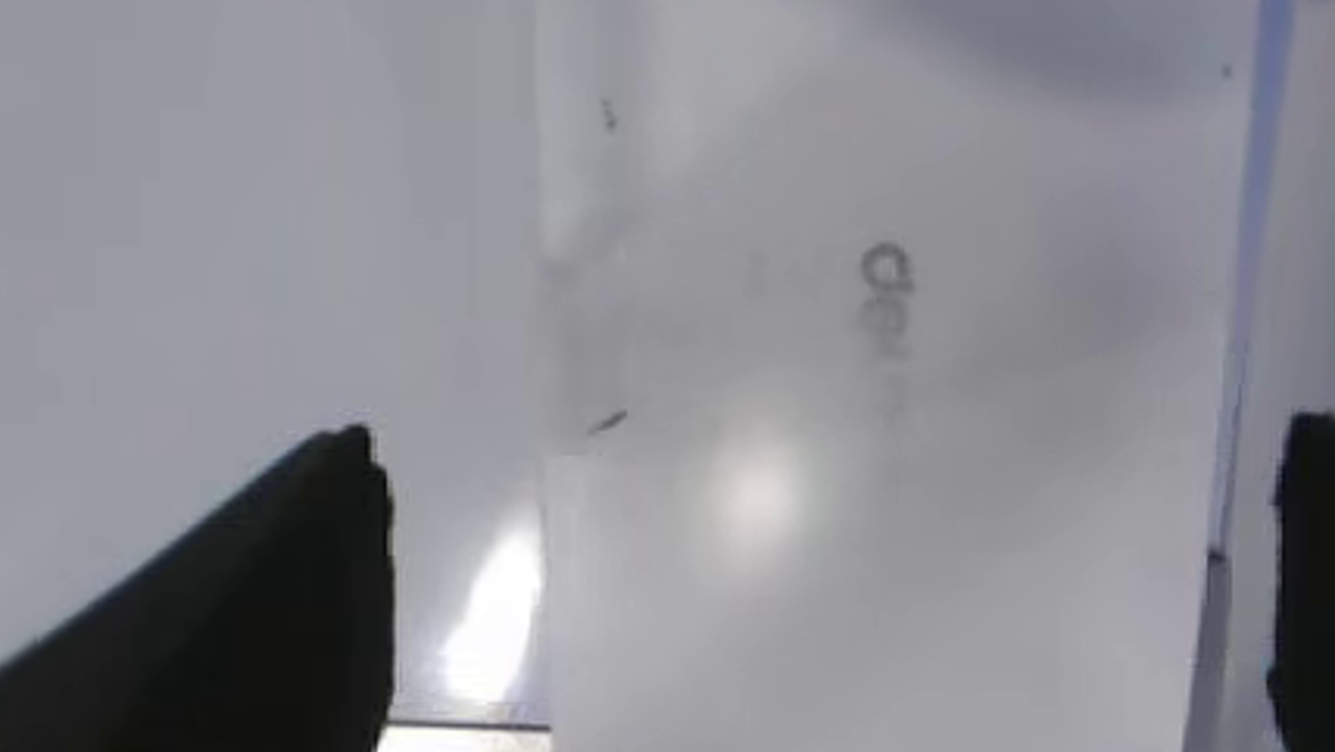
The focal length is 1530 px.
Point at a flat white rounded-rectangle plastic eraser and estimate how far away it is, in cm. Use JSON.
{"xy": [899, 226], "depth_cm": 13.1}
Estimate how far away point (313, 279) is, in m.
0.166
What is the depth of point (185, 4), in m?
0.157
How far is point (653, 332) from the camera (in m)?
0.133
